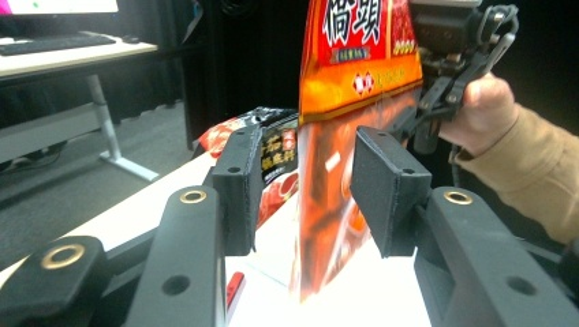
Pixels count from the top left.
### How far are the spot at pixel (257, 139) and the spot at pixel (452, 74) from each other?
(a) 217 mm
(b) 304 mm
(a) 217 mm

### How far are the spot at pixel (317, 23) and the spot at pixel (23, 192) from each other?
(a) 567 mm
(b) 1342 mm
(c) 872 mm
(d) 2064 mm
(d) 2064 mm

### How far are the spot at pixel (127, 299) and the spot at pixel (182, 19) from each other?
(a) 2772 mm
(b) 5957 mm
(a) 2772 mm

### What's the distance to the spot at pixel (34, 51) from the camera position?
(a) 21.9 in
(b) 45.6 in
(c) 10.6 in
(b) 45.6 in

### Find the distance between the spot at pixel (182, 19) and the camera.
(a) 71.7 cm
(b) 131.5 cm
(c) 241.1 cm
(c) 241.1 cm

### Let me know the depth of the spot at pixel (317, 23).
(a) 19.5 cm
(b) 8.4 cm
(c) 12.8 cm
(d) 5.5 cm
(c) 12.8 cm

